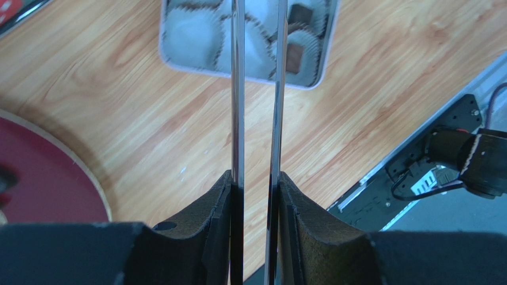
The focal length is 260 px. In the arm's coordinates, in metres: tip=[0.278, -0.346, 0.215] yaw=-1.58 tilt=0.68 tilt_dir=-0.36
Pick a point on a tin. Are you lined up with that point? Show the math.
Tin: at (178, 59)
Where the gripper would land if it went straight down: (215, 122)
Error right in the image: about -0.042 m
Error up in the image: about 0.076 m
Image right, in the arm's axes = (cos(yaw), sin(yaw)) = (cos(-1.58), sin(-1.58)) = (-0.009, -1.000)
Image up, in the arm's axes = (-sin(yaw), cos(yaw)) = (1.000, -0.009)
Move = error right * image right + error up * image up = -0.042 * (-0.009, -1.000) + 0.076 * (1.000, -0.009) = (0.076, 0.041) m
New position = tip + move = (0.278, -0.346) + (0.076, 0.041) = (0.354, -0.305) m
Length of the move = sqrt(0.076^2 + 0.041^2) = 0.086 m
Lined up (within 0.02 m)? 0.086 >= 0.02, so no
